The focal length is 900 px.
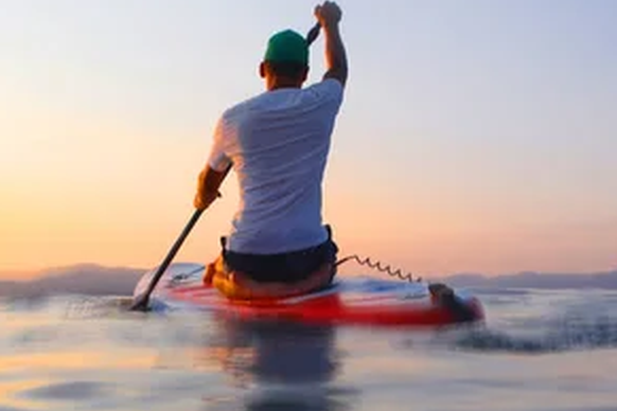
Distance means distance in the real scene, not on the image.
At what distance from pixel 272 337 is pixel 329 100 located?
1.76m

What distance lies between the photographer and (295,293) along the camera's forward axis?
6.13 m

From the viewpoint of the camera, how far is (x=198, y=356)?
4.11 meters

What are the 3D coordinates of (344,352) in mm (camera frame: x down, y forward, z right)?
(715, 4327, 175)

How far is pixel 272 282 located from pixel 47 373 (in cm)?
262

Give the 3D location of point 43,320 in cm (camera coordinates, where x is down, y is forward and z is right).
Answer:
(87, 676, -199)

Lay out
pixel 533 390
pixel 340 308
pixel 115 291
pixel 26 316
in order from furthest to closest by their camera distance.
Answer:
pixel 115 291 > pixel 26 316 > pixel 340 308 > pixel 533 390

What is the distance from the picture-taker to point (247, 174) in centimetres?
612

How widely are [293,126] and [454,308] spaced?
1606mm

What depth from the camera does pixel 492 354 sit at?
4310 millimetres

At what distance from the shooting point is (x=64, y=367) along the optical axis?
153 inches

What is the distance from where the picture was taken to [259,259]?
6.18 metres

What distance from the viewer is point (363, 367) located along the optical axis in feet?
12.3

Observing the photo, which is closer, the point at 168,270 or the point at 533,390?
the point at 533,390

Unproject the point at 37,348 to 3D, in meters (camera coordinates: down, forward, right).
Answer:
(0.76, 4.74, -1.43)

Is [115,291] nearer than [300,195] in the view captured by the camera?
No

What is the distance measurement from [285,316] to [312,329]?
20.4 inches

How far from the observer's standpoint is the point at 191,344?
466cm

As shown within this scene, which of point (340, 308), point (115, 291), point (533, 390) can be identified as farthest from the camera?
point (115, 291)

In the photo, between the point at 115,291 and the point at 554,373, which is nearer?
the point at 554,373

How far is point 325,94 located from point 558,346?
222cm

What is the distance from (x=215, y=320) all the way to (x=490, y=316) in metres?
2.64

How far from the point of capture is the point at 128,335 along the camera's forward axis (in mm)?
5233
